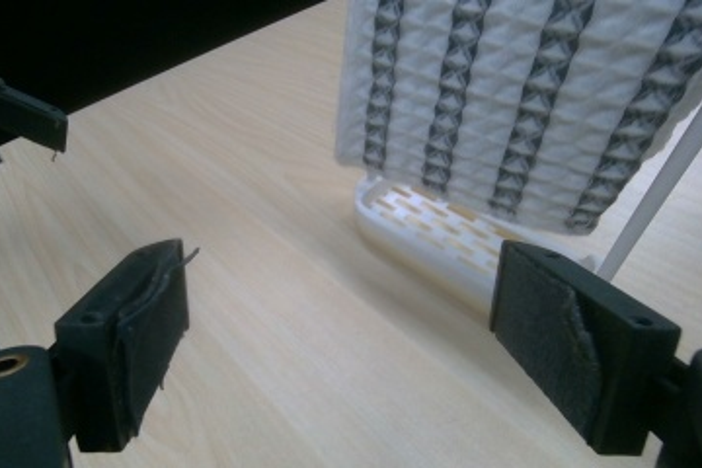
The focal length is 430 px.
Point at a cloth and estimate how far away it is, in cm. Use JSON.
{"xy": [513, 100], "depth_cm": 17.7}
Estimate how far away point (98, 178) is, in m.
0.396
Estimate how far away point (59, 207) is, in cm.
37.3
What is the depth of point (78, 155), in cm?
42.8
